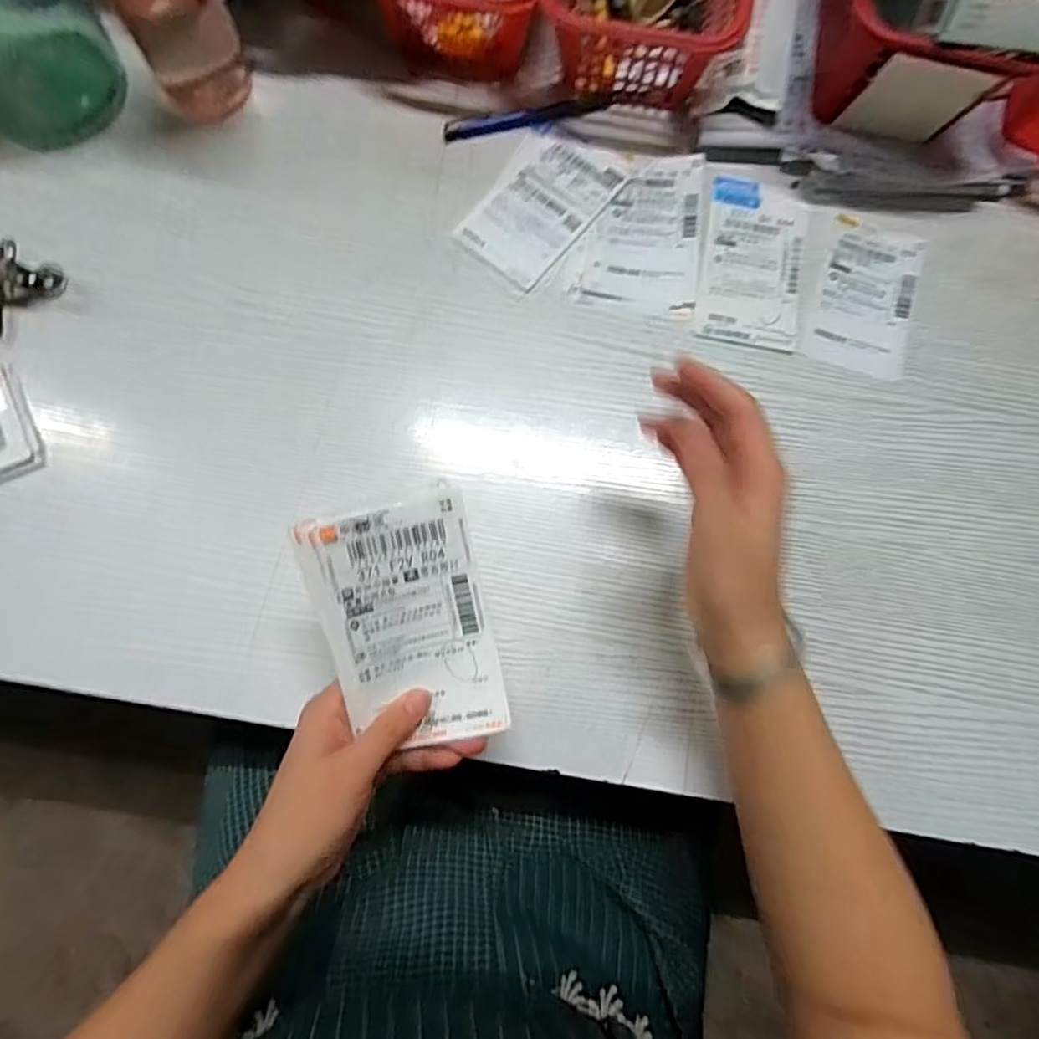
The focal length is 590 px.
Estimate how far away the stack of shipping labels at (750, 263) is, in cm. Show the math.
Edge pixels: (760, 181), (742, 344)
Real size: about 12.9 cm
Size in pixels = sqrt((760 - 742)^2 + (344 - 181)^2) = 164 px
Distance = focal length * real size / size in pixels = 590 * 12.9 / 164 = 46.4 cm
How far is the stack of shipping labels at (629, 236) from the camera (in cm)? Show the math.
Edge pixels: (658, 158), (658, 316)
Real size: about 12.4 cm
Size in pixels = 316 - 158 = 158 px
Distance = focal length * real size / size in pixels = 590 * 12.4 / 158 = 46.3 cm
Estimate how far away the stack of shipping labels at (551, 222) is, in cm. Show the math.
Edge pixels: (613, 152), (508, 281)
Real size: about 13.2 cm
Size in pixels = sqrt((613 - 508)^2 + (281 - 152)^2) = 166 px
Distance = focal length * real size / size in pixels = 590 * 13.2 / 166 = 46.9 cm
